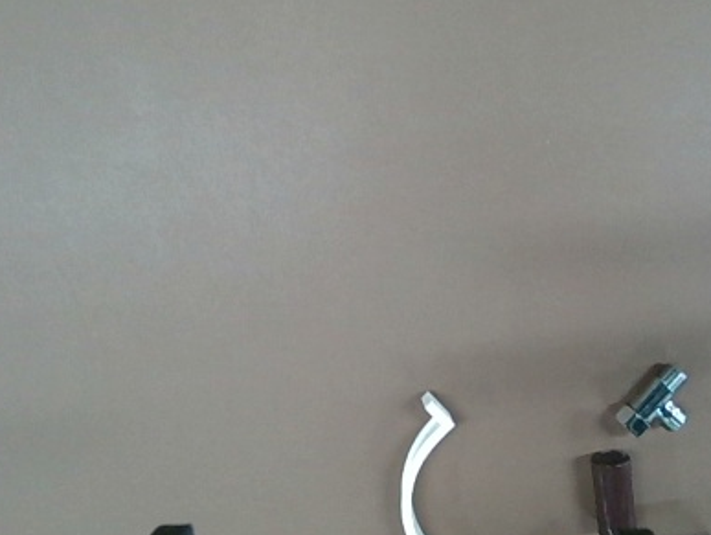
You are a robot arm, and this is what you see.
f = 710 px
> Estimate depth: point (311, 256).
525 mm.
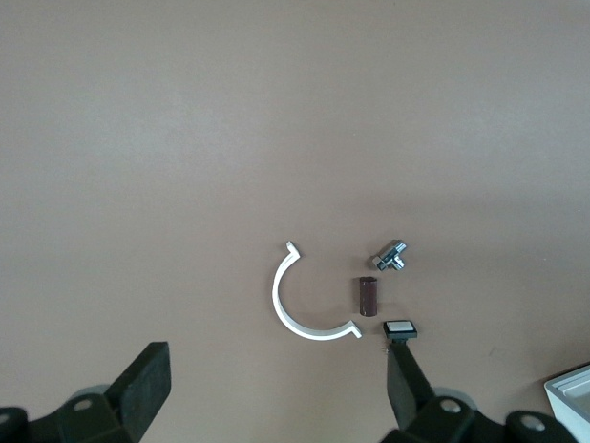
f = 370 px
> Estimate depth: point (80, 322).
643 mm.
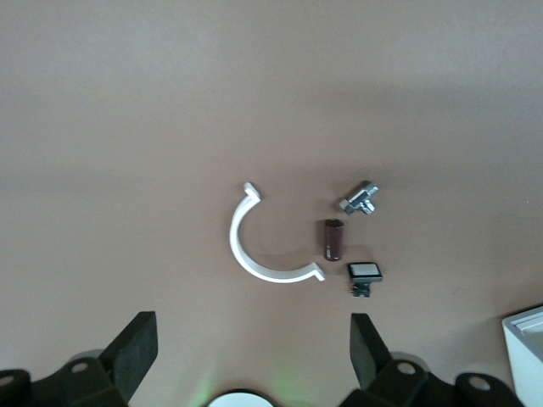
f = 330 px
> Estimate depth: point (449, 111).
457 mm.
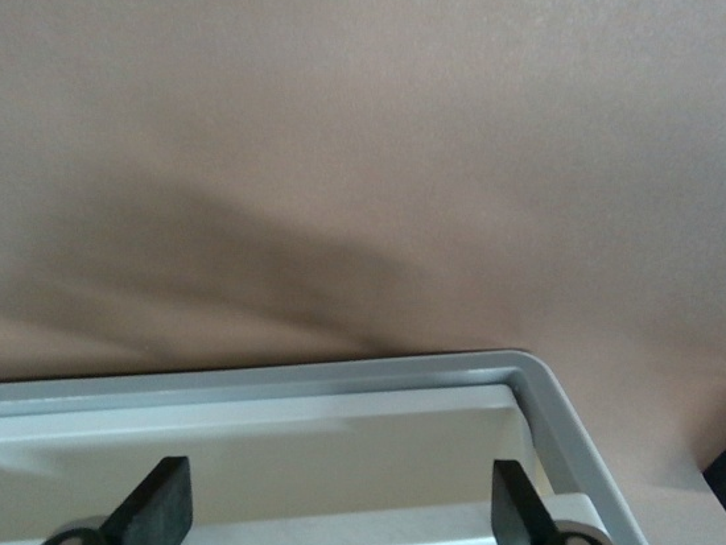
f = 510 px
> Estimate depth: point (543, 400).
200 mm.
